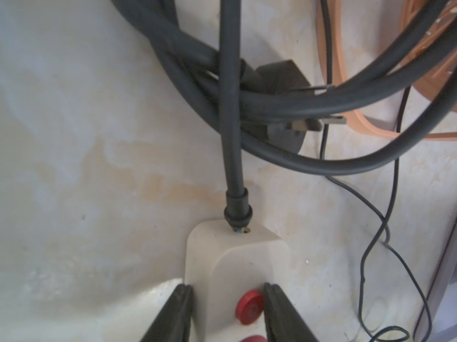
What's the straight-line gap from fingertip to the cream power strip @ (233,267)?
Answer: Roughly 2.2 centimeters.
